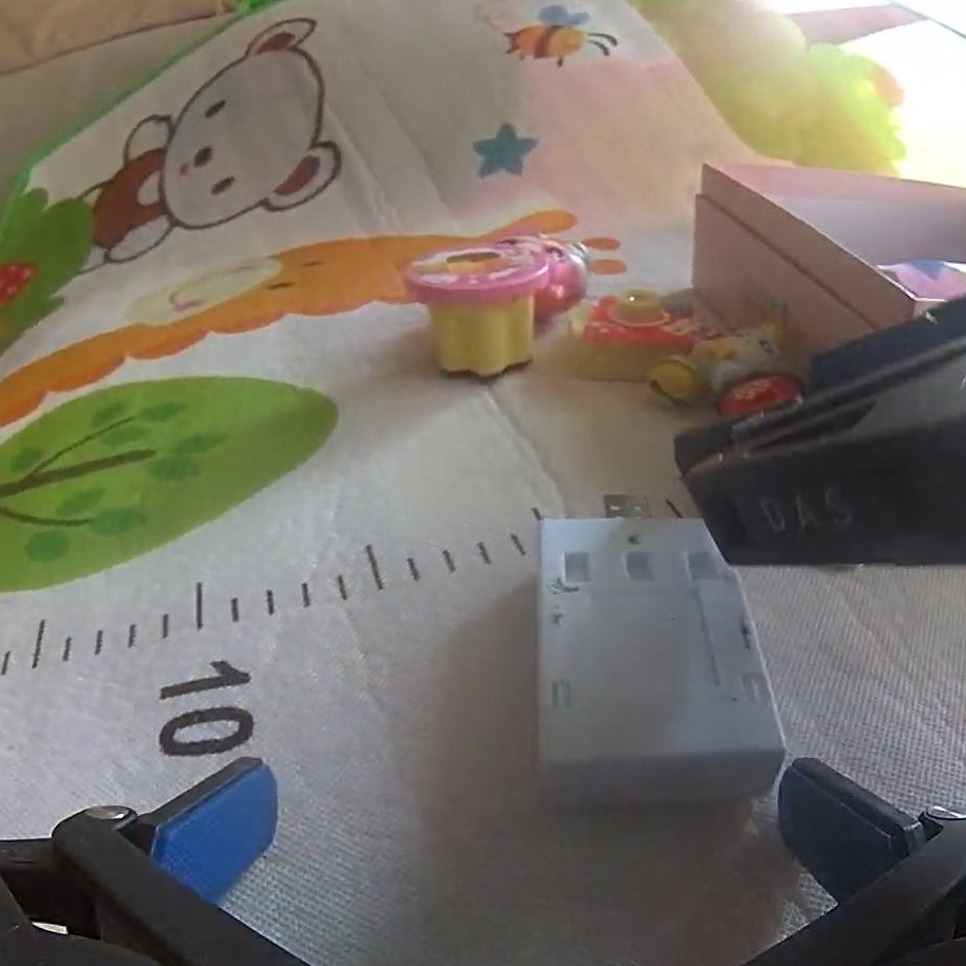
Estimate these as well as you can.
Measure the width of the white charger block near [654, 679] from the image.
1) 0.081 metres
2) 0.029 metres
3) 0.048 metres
3
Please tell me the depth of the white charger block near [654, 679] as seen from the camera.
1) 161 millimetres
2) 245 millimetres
1
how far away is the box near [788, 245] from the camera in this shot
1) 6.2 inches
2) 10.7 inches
2
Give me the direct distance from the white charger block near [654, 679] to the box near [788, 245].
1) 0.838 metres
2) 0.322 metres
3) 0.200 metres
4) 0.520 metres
3
